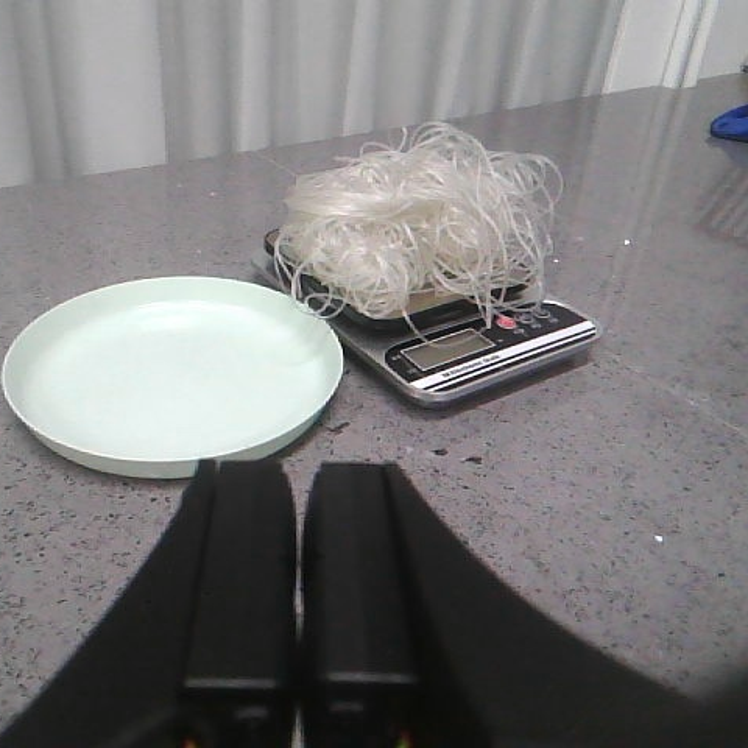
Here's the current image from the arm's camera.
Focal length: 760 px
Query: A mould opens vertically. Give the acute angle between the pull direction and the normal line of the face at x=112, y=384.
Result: ~0°
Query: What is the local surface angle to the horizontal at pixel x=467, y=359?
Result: ~2°
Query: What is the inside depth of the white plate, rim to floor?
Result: ~0.7 in
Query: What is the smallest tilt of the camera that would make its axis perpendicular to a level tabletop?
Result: ~57°
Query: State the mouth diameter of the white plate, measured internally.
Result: ~7.0 in
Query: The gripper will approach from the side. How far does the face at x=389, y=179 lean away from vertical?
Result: ~73°
